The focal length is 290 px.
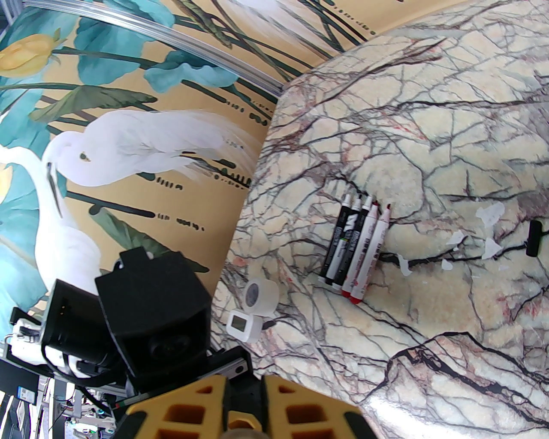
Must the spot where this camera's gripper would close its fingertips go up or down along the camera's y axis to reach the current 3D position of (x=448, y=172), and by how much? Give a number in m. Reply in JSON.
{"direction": "up", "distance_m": 0.106}

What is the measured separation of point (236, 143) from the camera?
80.0cm

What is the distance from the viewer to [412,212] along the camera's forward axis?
0.301 metres

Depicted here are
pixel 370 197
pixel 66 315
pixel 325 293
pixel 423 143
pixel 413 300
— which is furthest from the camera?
pixel 325 293

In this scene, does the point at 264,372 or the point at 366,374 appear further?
the point at 264,372

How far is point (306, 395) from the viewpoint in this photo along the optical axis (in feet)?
0.230

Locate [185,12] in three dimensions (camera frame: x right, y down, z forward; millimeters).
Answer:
(-158, -537, 571)

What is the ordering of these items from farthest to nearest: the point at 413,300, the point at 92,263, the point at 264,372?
1. the point at 92,263
2. the point at 264,372
3. the point at 413,300

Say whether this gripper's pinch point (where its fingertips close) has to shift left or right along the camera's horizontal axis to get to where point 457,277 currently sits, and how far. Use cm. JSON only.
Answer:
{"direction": "right", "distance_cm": 20.7}

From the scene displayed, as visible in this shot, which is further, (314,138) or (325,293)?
(314,138)

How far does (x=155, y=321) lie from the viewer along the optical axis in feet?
0.307

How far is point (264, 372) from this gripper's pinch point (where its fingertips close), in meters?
0.408

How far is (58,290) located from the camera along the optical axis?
16.3 cm

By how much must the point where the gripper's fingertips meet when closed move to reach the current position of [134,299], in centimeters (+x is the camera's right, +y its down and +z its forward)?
(-4.4, -2.0, 0.9)

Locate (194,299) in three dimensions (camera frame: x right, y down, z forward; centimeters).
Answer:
(-2.0, 2.8, 10.3)

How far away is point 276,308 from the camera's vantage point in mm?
479

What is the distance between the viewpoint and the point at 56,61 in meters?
0.559

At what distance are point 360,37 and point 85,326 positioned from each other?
0.683m

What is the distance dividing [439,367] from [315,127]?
483 mm

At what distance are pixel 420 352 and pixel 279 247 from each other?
336 millimetres

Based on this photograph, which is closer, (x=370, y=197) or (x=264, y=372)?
(x=370, y=197)

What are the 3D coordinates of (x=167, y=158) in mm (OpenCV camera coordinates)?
(-209, -166, 723)

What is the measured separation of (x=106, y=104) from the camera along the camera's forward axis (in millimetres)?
641

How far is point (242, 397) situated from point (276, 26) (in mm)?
702

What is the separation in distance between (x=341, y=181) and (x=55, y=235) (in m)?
0.668

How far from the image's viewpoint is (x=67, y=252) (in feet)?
2.053

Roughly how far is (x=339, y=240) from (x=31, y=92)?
32.46 inches
